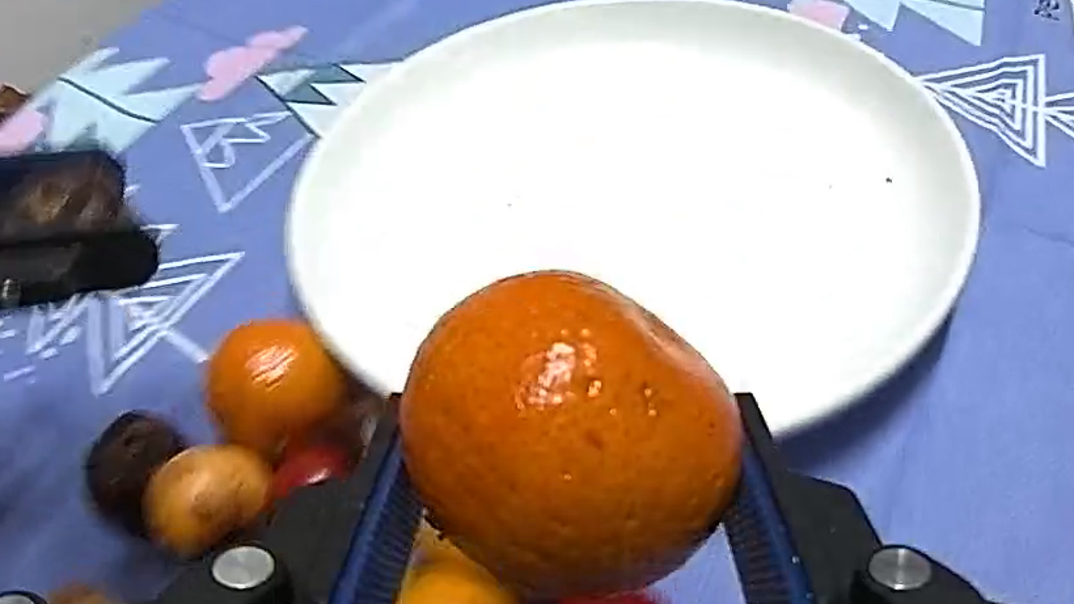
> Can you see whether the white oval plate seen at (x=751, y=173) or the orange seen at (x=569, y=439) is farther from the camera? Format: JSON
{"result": "white oval plate"}
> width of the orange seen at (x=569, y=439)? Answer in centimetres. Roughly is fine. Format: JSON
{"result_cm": 5}
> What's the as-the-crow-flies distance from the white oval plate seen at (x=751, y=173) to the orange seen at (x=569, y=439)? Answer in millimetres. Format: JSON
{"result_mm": 248}
